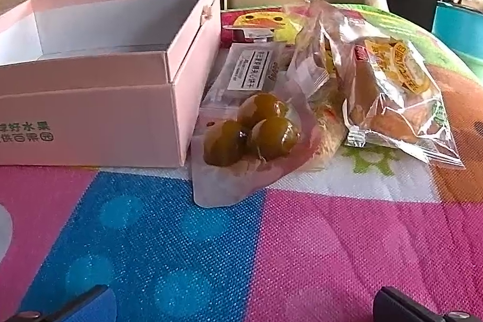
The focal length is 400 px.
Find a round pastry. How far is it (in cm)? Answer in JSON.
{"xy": [225, 140], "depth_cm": 21.0}
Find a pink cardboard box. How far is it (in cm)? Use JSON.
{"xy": [96, 75], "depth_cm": 17.6}
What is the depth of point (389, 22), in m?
0.447
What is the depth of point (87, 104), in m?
0.186
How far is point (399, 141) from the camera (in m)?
0.206
